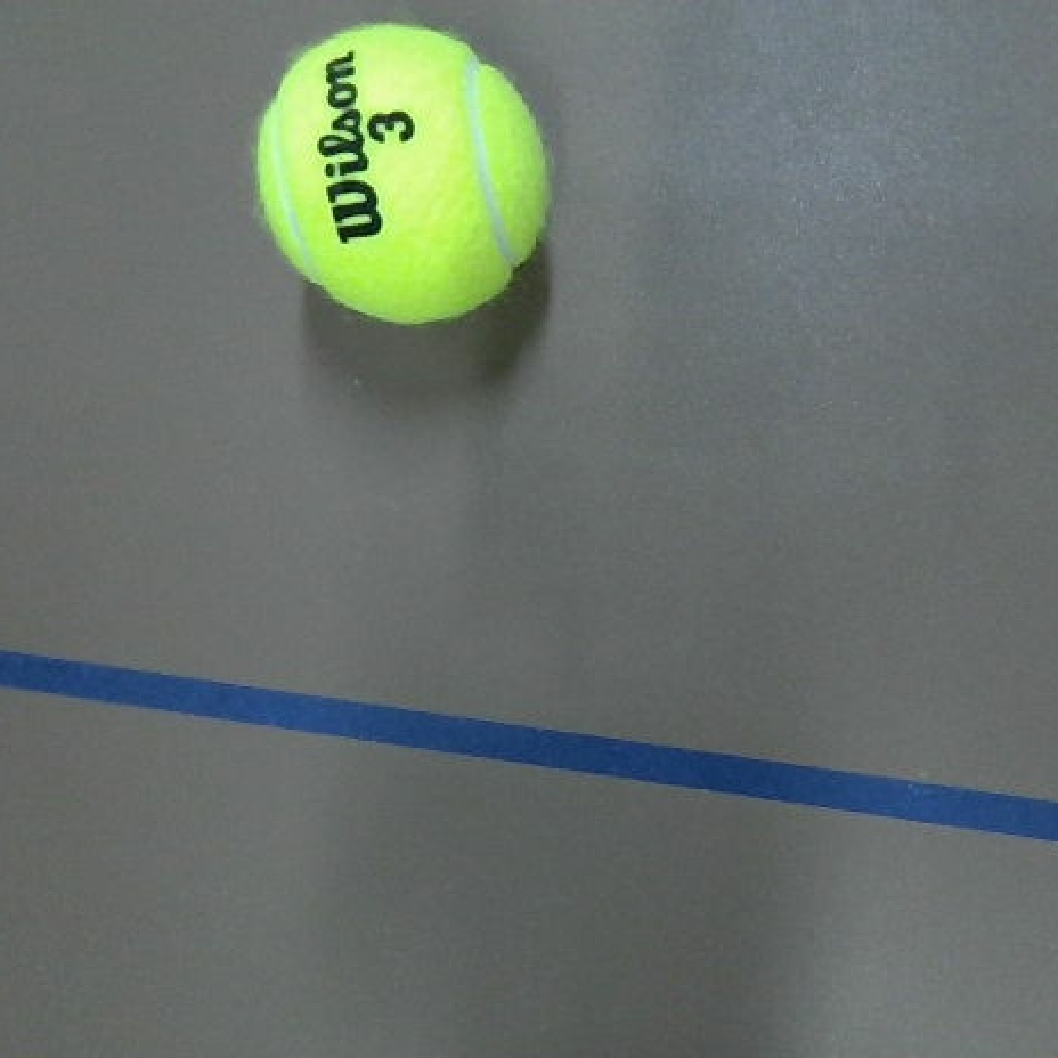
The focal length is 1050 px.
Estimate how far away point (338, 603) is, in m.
0.291
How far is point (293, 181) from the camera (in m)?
0.236
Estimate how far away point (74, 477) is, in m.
0.299
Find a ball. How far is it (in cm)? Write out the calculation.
Location: (402, 158)
Edges: (315, 284), (483, 65)
Size in the image = √((483 − 315)² + (284 − 65)²) = 276 px
Actual size ≈ 6.4 cm
Distance from the camera = focal length × actual size ÷ size in the image = 1050 × 6.4 ÷ 276 = 24.3 cm
